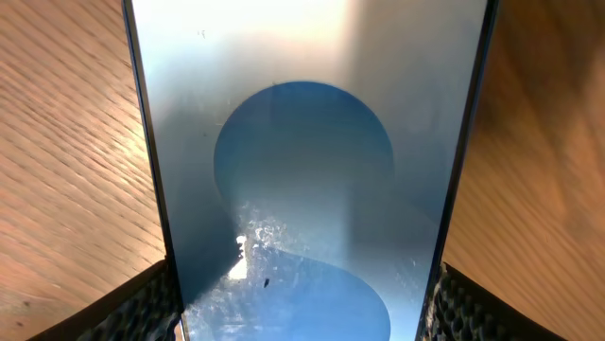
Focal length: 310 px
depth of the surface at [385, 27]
It's about 6.5 centimeters away.
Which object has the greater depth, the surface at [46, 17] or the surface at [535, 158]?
The surface at [535, 158] is the more distant one.
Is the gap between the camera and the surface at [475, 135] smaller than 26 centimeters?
Yes
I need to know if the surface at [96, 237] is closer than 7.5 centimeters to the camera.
No
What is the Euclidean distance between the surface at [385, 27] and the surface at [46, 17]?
About 10.5 centimeters, straight-line.
